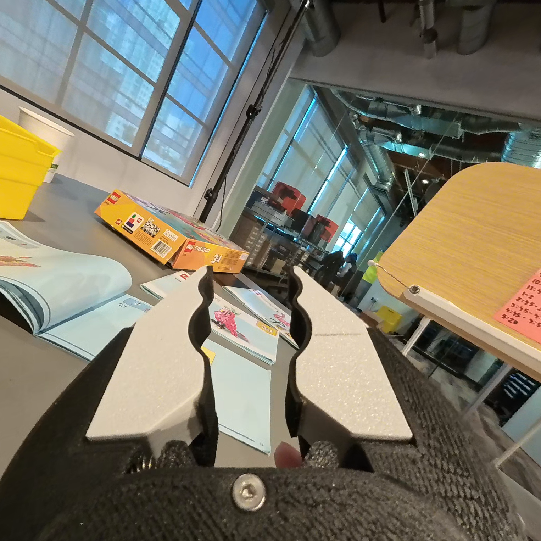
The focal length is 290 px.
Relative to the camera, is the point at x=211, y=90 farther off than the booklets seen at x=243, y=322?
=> Yes
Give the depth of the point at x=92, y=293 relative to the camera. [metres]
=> 0.25
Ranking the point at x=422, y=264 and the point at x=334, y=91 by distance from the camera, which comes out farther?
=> point at x=334, y=91
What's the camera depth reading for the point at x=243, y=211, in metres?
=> 4.06
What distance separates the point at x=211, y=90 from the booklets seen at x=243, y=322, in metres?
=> 3.66
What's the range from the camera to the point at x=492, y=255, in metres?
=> 0.37
